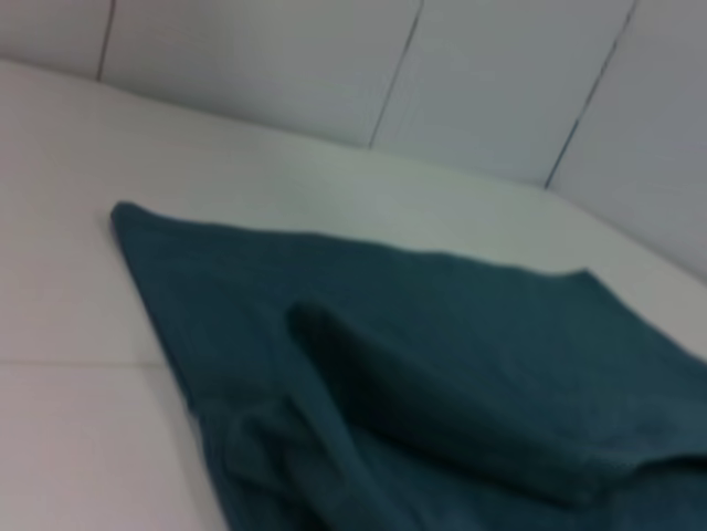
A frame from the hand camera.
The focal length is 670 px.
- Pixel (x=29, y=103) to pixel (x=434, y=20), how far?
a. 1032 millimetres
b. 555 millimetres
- b
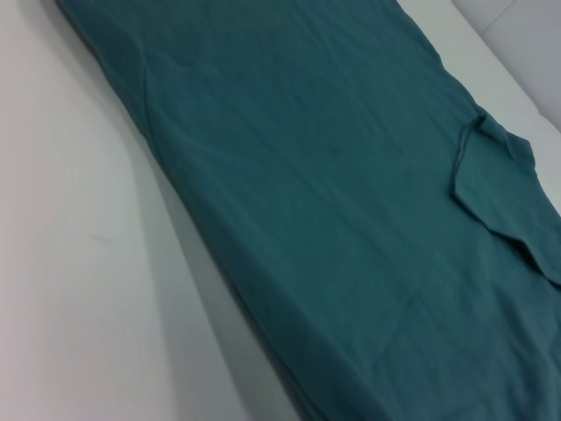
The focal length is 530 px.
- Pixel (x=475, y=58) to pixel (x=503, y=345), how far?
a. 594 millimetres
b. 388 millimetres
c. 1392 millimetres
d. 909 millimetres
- a
